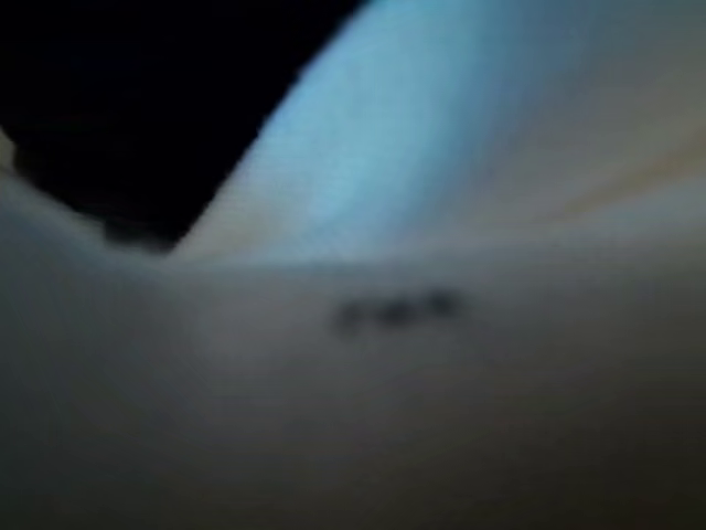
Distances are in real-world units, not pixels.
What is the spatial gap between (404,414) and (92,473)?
0.272 feet

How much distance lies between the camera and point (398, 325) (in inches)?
3.47

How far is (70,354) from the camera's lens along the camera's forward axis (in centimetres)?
9.9

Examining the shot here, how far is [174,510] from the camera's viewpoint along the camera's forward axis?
0.279ft

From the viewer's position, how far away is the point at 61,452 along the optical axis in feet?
0.290

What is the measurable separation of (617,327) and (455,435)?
56mm

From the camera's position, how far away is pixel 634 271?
0.331 feet

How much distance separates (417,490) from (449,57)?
10.9 centimetres

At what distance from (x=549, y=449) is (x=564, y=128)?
0.088 m

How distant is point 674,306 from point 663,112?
0.053 meters

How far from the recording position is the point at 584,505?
0.083m

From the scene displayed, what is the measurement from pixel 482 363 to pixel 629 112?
8.0cm

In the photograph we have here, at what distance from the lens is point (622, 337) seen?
9.7 centimetres

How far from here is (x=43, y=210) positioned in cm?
10.8

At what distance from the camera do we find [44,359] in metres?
0.098

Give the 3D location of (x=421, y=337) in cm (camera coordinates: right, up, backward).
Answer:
(2.1, -1.5, -8.8)

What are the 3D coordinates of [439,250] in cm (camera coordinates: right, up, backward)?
(2.4, 0.7, -8.4)

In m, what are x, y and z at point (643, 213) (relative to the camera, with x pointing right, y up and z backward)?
(0.087, 0.019, -0.100)
